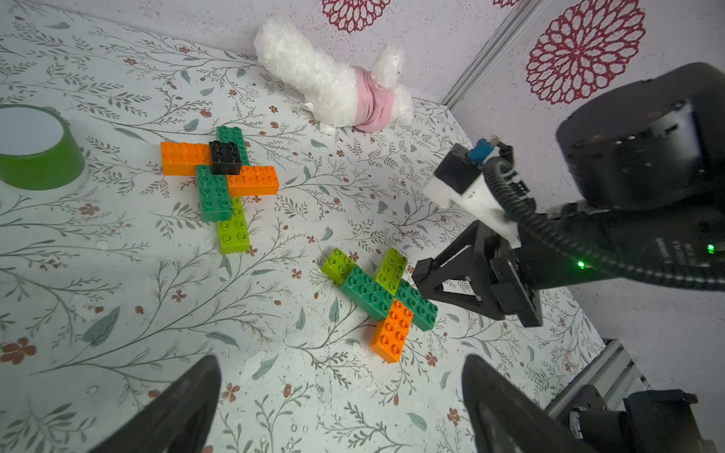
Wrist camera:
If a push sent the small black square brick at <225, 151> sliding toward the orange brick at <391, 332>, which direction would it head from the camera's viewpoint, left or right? right
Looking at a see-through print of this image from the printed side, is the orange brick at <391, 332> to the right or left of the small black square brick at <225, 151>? right
